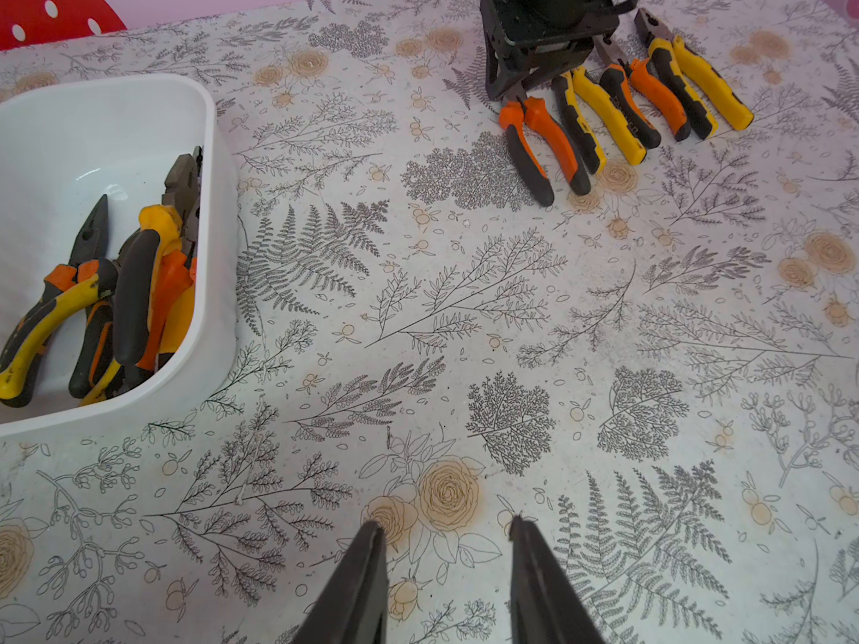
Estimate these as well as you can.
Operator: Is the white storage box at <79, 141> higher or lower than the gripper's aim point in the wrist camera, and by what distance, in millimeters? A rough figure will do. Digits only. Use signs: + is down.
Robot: -64
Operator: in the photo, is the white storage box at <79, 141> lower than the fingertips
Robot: No.
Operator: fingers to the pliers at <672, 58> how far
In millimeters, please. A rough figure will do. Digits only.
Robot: 449
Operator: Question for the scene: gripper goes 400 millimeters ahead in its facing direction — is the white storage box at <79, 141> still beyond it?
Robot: No.
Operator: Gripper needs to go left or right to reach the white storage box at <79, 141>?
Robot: left
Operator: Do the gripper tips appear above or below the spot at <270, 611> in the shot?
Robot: Above.
